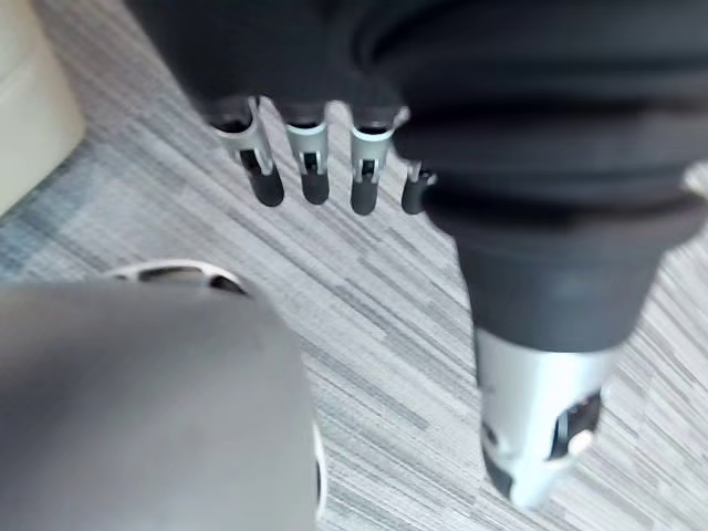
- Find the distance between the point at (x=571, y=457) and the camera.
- 151 mm
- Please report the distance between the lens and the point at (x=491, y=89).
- 90 mm
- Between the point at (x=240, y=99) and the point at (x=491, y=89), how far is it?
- 93 mm
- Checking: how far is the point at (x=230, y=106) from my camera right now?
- 133 mm
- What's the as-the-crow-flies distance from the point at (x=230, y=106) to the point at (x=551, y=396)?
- 175 mm
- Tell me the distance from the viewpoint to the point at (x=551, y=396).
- 138 mm
